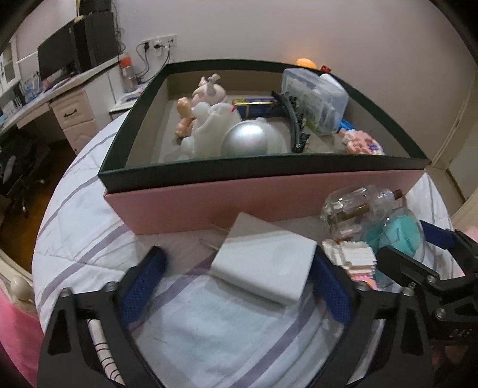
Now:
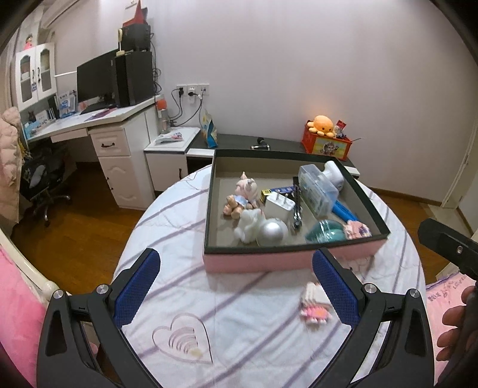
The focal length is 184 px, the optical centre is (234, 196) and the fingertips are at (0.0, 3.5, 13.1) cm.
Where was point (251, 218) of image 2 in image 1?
[208, 111]
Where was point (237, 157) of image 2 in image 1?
[195, 71]
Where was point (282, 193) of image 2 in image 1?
[264, 104]
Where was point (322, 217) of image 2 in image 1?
[328, 137]
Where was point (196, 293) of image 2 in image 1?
[117, 275]
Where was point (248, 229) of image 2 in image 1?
[202, 133]
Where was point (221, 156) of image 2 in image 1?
[174, 72]
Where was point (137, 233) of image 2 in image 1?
[58, 188]
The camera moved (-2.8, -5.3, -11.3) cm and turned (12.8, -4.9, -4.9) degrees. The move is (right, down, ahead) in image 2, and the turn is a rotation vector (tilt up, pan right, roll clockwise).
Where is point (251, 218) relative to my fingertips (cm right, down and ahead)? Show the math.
Same point in image 1: (208, 111)
Lens distortion: small
Corrected for the turn = (208, 111) rotated by (-12.8, 4.9, 4.9) degrees = (230, 156)
Shift in y = 156 - 218 = -62 px
Pixels from centre = 156 - 196 = -40 px
Depth = (focal length × move down - pixels from centre × move ahead) / shift = (184 × (-5.3) - (-40) × (-11.3)) / (-62) = (-975.2 - 452) / (-62) = -1427.2 / (-62) = 23.0 cm
Right of the camera = (x - centre x) × depth / focal length = (251 - 234) × 23.0 / 184 = 2.1 cm
Down from the camera = (y - centre y) × depth / focal length = (218 - 196) × 23.0 / 184 = 2.8 cm
From the fingertips = (right, down, depth) - fingertips = (2.1, 2.8, 23.0) - (0.0, 3.5, 13.1) = (2.1, -0.7, 9.9) cm
Would the fingertips close on that exact spot? no
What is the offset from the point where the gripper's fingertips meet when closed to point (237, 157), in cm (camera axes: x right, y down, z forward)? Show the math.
Same point in image 1: (195, 71)
Lens distortion: too large to triangulate
Depth ≈ 37.4 cm
Right of the camera ≈ 0.5 cm
Down from the camera ≈ -8.1 cm
From the fingertips = (right, down, depth) - fingertips = (0.5, -8.1, 37.4) - (0.0, 3.5, 13.1) = (0.5, -11.6, 24.3) cm
Would the fingertips close on that exact spot? no
